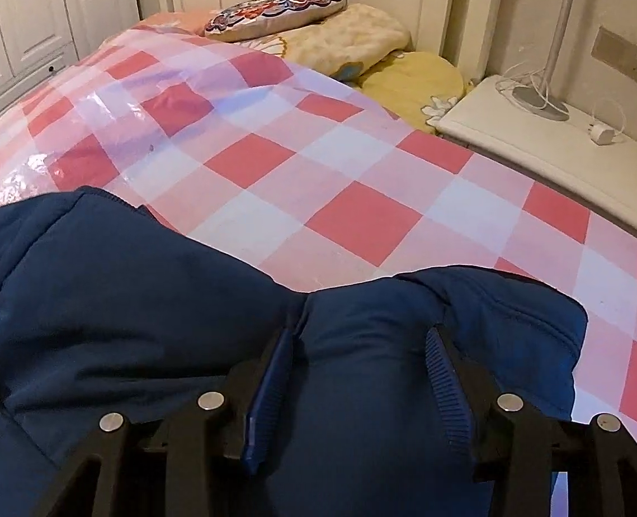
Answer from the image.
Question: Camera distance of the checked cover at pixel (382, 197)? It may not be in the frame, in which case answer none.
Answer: 23.8 cm

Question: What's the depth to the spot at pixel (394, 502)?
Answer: 8.4 cm

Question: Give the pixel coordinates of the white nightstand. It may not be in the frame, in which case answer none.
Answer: (566, 163)

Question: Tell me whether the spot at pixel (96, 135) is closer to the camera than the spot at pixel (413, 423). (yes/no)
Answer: no

